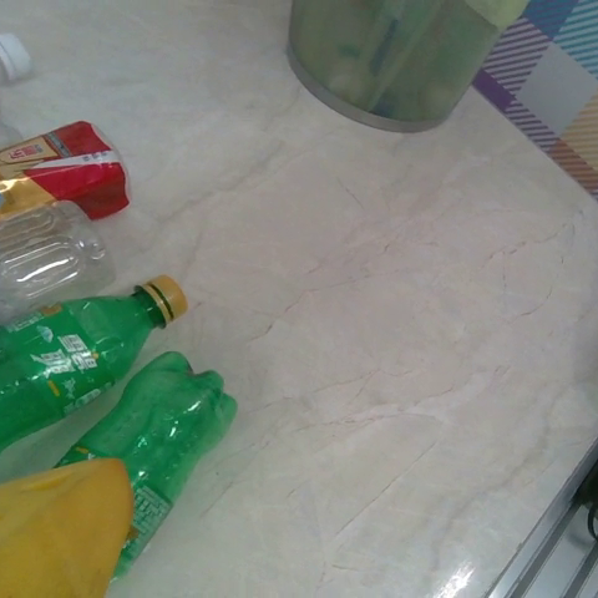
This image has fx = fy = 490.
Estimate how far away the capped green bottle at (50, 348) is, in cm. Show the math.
Actual span: about 5.5 cm
Opposite edges: (30, 316), (85, 404)
Span in the image = sqrt((85 - 30)^2 + (404 - 316)^2) = 104 px
Distance from the camera = focal length * actual span / span in the image = 490 * 5.5 / 104 = 25.9 cm
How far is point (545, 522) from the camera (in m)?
0.359
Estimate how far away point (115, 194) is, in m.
0.348
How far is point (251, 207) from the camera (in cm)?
42.2
